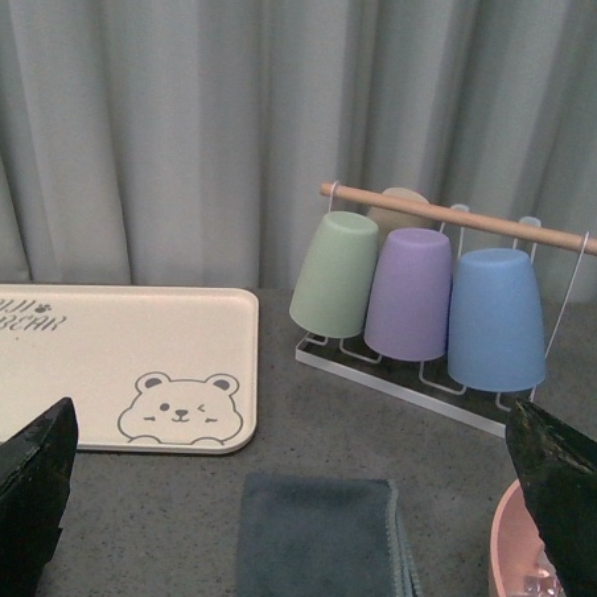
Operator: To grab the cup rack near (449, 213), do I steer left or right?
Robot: I'm going with right.
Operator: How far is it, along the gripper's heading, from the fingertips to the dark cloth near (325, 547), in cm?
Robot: The dark cloth near (325, 547): 15.6 centimeters.
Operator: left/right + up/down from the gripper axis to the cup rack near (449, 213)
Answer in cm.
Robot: Go 18.6 centimeters right and 10.8 centimeters down.
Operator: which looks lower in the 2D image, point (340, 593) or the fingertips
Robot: In the 2D image, point (340, 593) appears lower than the fingertips.
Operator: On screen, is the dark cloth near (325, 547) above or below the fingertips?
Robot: In the photo, the dark cloth near (325, 547) is below the fingertips.
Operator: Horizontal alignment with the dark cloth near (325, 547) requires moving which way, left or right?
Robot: Right, as far as I can tell.
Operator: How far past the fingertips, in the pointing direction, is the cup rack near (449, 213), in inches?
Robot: 15.1 inches from the fingertips.
